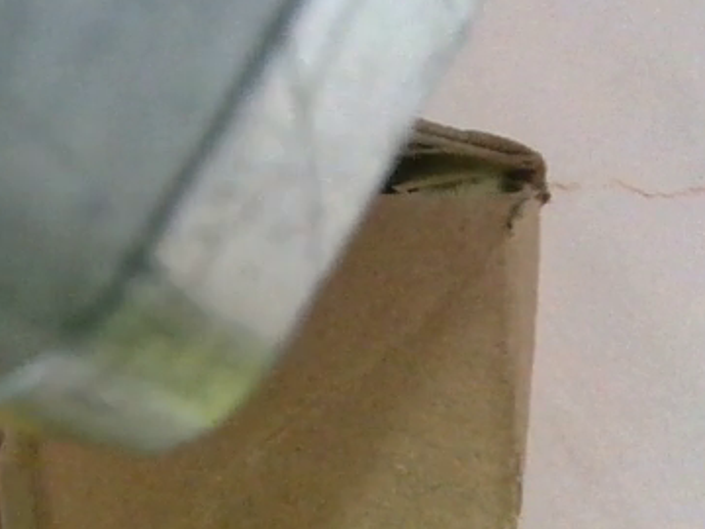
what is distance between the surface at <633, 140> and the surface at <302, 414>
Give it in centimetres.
My estimate is 21.1 centimetres.
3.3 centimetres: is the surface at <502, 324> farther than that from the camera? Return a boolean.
true
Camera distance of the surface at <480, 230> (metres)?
The surface at <480, 230> sits about 0.065 metres away.
